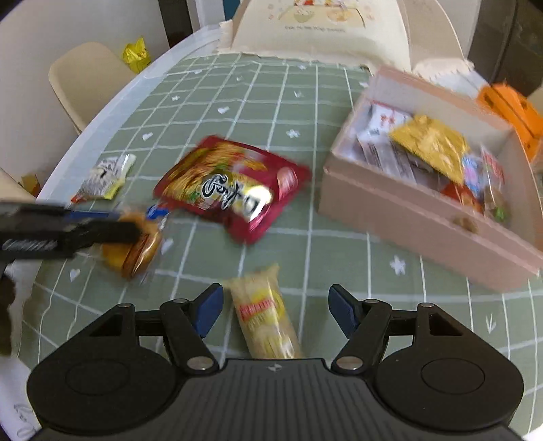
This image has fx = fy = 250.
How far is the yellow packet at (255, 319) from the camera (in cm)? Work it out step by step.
Real span ≈ 3.1 cm
Edges: (239, 324), (286, 311)
Span in the image = √((286 - 239)² + (324 - 311)²) = 49 px
Distance = focal length · real span / span in the image = 250 · 3.1 / 49 = 15.8 cm
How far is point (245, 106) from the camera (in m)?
0.309
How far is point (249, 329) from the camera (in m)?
0.149
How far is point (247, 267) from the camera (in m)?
0.192
